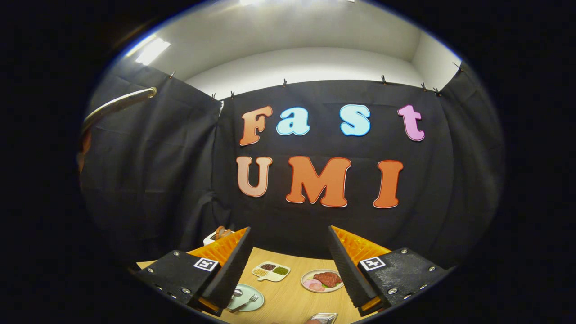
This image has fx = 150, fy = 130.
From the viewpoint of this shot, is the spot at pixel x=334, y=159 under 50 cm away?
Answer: no
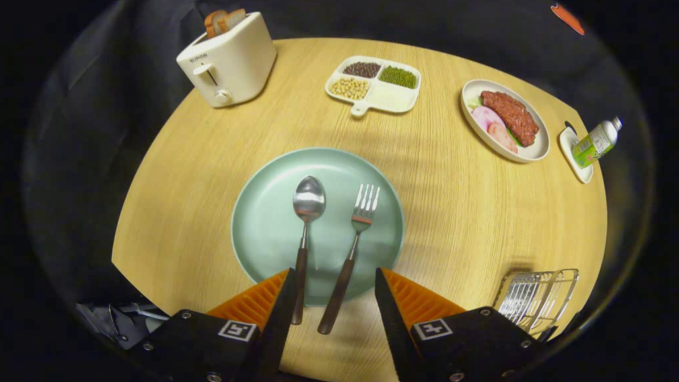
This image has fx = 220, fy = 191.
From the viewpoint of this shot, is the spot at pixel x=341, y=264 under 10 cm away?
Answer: no
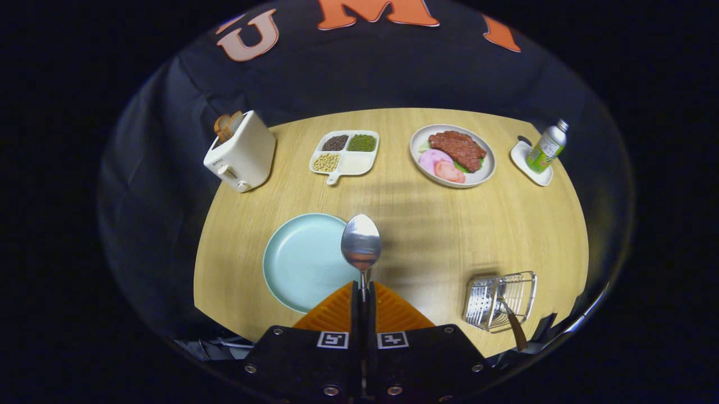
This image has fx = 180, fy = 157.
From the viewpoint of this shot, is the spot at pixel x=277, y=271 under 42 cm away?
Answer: yes
